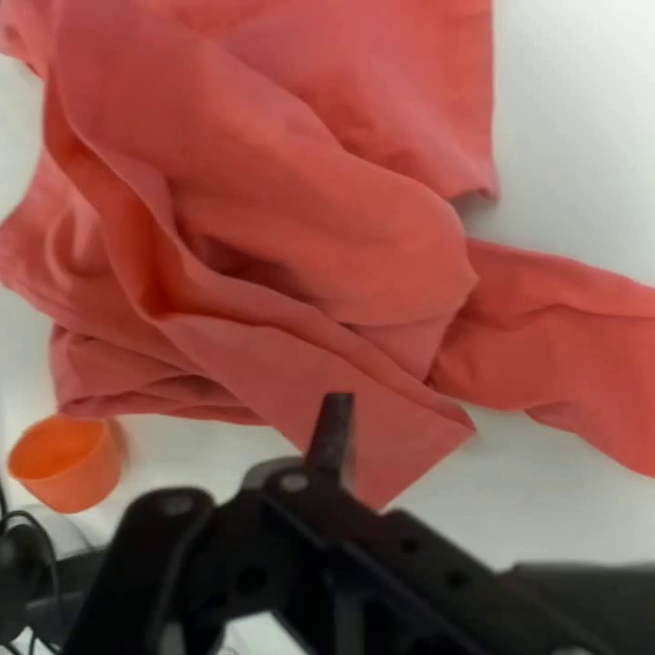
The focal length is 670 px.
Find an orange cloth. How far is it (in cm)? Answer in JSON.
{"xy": [240, 253], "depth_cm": 24.3}
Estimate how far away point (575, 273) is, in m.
0.311
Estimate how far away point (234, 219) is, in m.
0.232
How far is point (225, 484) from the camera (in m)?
0.437
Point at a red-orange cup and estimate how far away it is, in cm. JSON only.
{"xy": [66, 453], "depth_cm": 40.6}
